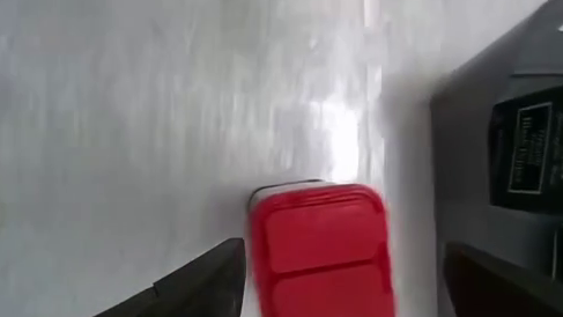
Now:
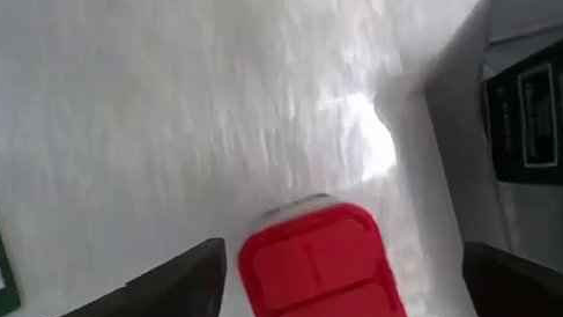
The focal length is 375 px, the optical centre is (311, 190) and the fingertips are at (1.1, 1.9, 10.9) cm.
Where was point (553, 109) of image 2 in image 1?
[546, 143]
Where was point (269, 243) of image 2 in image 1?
[285, 208]
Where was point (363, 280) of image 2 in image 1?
[363, 260]
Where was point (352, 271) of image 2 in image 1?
[355, 249]
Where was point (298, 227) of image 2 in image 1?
[315, 197]
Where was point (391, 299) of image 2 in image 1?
[385, 281]
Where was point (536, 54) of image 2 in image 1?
[541, 92]
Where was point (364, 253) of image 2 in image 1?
[369, 234]
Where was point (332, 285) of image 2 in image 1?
[334, 260]
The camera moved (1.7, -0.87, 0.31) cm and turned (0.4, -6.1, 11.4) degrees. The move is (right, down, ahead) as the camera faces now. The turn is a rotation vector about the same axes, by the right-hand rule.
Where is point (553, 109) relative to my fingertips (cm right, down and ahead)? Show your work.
Match in image 1: (546, 143)
Lens distortion: small
Without the rotation = (546, 143) rotated by (-0.4, 6.1, -11.4) degrees = (590, 89)
Parallax in x = 590 − 553 = 37 px
Pixels from centre = 590 − 311 = 279 px
Depth = (focal length × move right − pixels from centre × move ahead) / parallax = (375 × 1.7 − 279 × 0.31) / 37 = (637.5 − 86.49) / 37 = 551.01 / 37 = 14.9 cm
Right of the camera = (x − centre x) × depth / focal length = (553 − 311) × 14.9 / 375 = 9.6 cm
Down from the camera = (y − centre y) × depth / focal length = (109 − 190) × 14.9 / 375 = -3.2 cm
Offset = (right, down, depth) − fingertips = (9.6, -3.2, 14.9) − (1.1, 1.9, 10.9) = (8.5, -5.1, 4.0) cm
Between the fingers? no
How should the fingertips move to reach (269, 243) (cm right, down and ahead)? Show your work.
Match in image 1: (285, 208)
Lens distortion: small
Without the rotation = (285, 208) rotated by (-0.4, 6.1, -11.4) degrees = (329, 211)
Parallax in x = 329 − 269 = 60 px
Pixels from centre = 329 − 311 = 18 px
Depth = (focal length × move right − pixels from centre × move ahead) / parallax = (375 × 1.7 − 18 × 0.31) / 60 = (637.5 − 5.58) / 60 = 631.92 / 60 = 10.5 cm
Right of the camera = (x − centre x) × depth / focal length = (269 − 311) × 10.5 / 375 = -1.2 cm
Down from the camera = (y − centre y) × depth / focal length = (243 − 190) × 10.5 / 375 = 1.5 cm
Offset = (right, down, depth) − fingertips = (-1.2, 1.5, 10.5) − (1.1, 1.9, 10.9) = (-2.3, -0.4, -0.4) cm
Between the fingers? maybe
